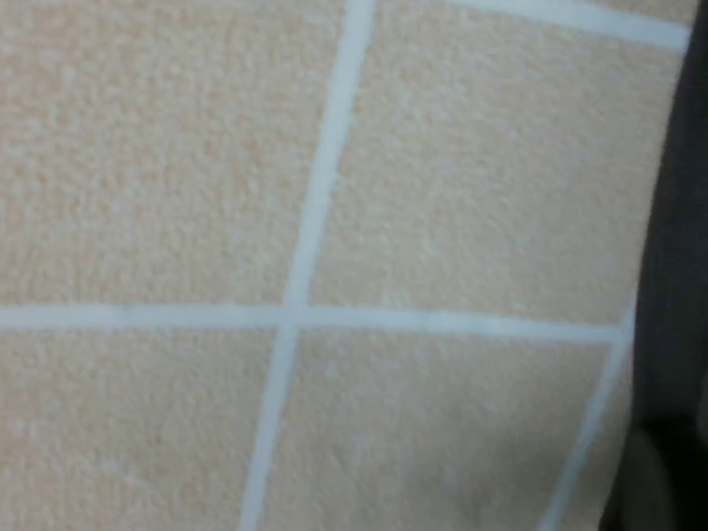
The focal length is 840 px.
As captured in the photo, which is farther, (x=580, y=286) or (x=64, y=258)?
(x=580, y=286)

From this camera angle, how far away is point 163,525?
110 mm

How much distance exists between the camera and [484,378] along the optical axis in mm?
114

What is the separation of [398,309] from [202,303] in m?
0.024

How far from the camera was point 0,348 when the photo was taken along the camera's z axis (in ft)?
0.304

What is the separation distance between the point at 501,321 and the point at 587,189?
0.020m

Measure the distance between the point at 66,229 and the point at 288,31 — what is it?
0.100ft

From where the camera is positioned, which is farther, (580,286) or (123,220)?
(580,286)

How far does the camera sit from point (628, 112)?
102mm

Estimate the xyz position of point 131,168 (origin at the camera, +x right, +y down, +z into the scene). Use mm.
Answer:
(-23, -10, 88)

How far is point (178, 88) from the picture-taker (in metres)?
0.086

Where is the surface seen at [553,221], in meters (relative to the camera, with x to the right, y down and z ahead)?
(0.025, -0.006, 0.106)

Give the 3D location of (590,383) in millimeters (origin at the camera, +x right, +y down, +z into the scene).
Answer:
(34, 17, 120)

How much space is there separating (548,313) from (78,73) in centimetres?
6.5

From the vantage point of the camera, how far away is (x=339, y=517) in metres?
0.118

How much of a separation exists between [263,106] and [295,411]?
4.0cm

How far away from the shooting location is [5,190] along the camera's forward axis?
0.086 m

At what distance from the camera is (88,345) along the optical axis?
0.313 feet

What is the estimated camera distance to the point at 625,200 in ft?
0.353

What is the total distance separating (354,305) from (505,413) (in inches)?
1.21

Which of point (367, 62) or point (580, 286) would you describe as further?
point (580, 286)
